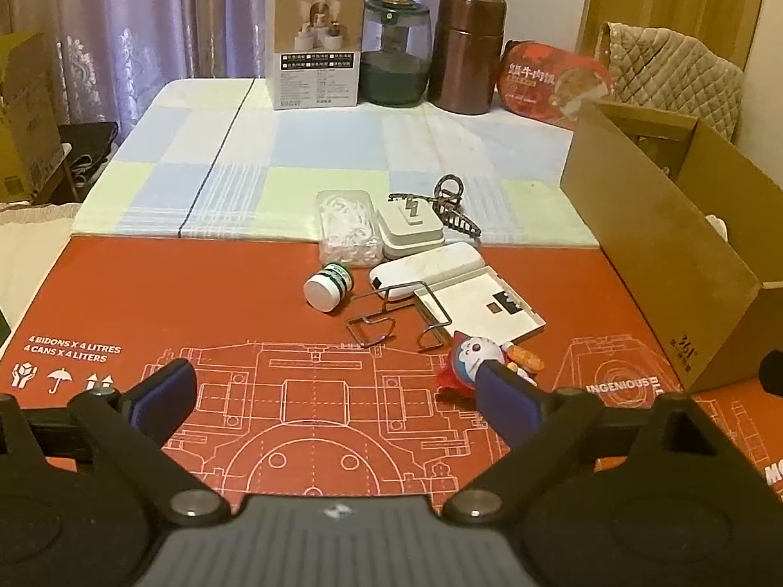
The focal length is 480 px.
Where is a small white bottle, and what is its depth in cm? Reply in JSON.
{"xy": [325, 288], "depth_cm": 38.6}
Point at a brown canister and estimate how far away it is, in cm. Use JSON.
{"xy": [468, 33], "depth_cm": 65.9}
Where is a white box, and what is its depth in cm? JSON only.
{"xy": [315, 21], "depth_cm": 62.5}
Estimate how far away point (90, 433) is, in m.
0.08
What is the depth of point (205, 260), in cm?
44.5
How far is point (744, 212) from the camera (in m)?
0.44
